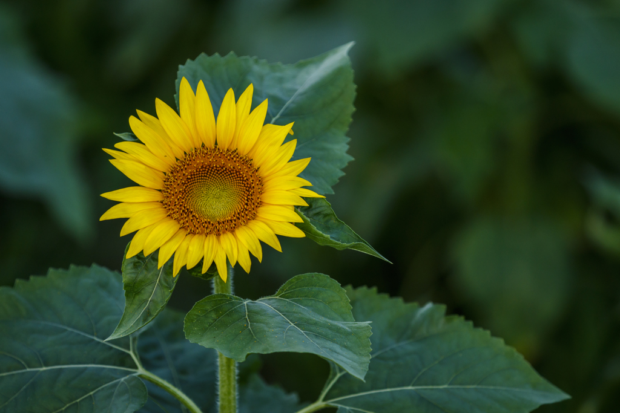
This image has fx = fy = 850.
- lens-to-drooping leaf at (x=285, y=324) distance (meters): 0.59
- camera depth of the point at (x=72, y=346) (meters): 0.70
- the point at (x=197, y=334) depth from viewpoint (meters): 0.59
